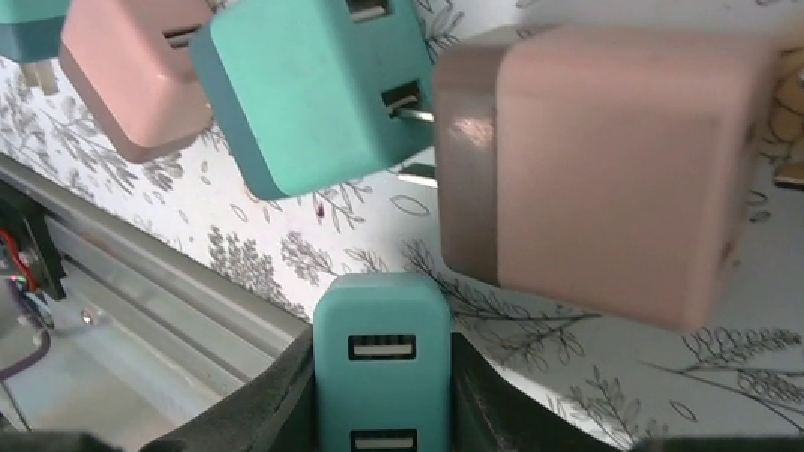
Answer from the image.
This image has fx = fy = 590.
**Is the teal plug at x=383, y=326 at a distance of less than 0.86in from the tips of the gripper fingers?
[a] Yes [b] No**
b

